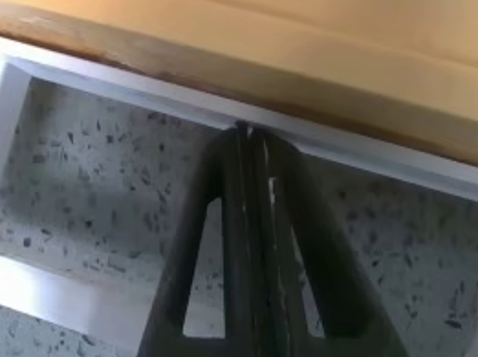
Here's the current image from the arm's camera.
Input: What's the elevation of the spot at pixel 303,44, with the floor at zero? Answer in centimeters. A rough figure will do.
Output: roughly 8 centimetres
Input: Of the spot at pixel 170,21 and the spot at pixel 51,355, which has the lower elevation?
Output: the spot at pixel 51,355
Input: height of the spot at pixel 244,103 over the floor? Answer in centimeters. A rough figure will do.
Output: roughly 6 centimetres
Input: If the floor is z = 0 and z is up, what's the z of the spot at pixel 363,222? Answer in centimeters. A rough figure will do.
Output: roughly 0 centimetres
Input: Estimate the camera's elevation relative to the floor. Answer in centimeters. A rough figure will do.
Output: roughly 17 centimetres
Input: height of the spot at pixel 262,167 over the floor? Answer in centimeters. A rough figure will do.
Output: roughly 6 centimetres
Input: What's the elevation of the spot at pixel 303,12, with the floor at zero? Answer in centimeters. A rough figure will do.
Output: roughly 8 centimetres
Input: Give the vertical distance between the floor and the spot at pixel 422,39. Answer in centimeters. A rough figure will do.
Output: roughly 8 centimetres
